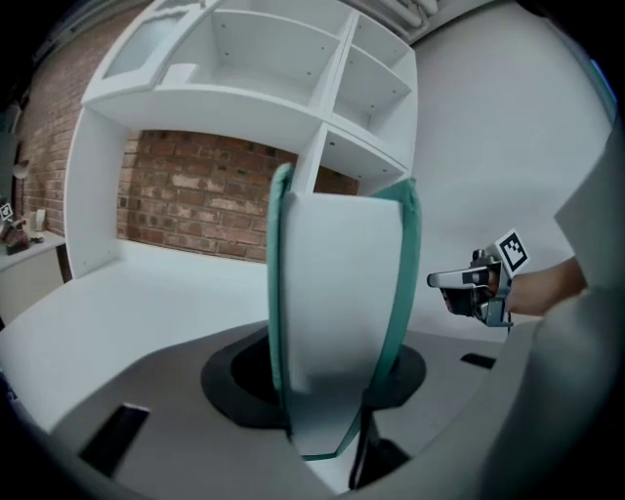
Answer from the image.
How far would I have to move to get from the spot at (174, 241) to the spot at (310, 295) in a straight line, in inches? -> 27.7
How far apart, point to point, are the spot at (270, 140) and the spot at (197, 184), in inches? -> 12.7
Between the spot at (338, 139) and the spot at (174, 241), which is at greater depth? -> spot at (174, 241)
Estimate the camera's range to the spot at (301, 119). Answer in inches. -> 10.7
